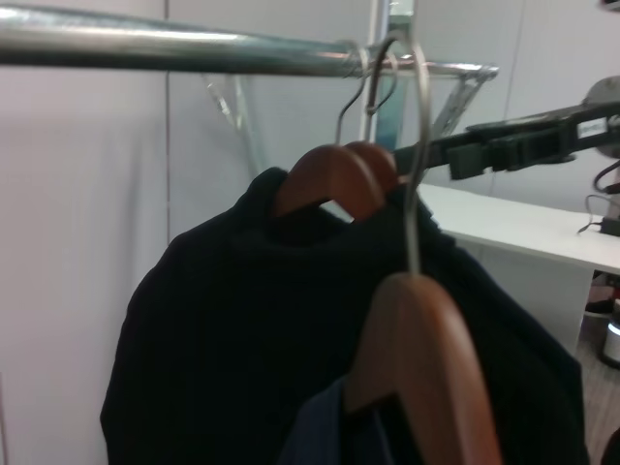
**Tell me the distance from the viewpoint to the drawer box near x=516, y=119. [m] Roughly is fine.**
not found

